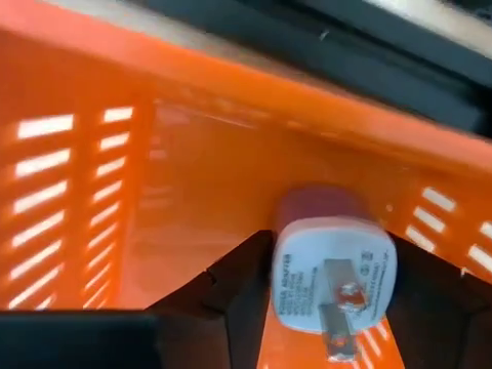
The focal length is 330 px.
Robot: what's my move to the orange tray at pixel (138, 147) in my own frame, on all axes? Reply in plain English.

You'd move 0.054 metres left, 0.033 metres up and 0.003 metres back.

